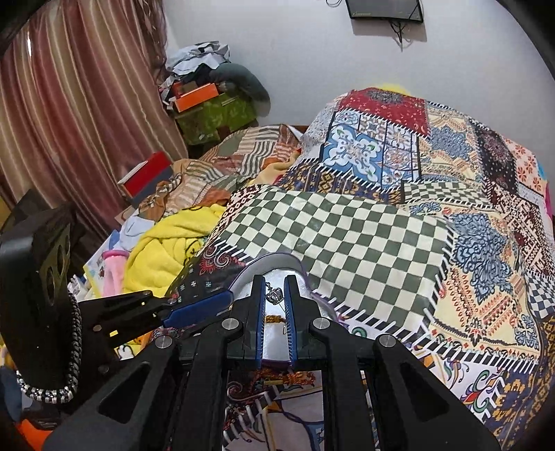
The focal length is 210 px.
depth margin the surface at (x=322, y=81) over the surface at (x=409, y=312) ... 94.5cm
camera range to the surface at (x=244, y=286) ... 18.9cm
more distant: the surface at (x=279, y=50) or the surface at (x=374, y=106) ... The surface at (x=279, y=50)
the surface at (x=409, y=312) to the surface at (x=279, y=50) straight line ... 150.8cm
the surface at (x=197, y=330) z-depth ... 11.4cm
depth to the surface at (x=95, y=253) ... 67.9cm
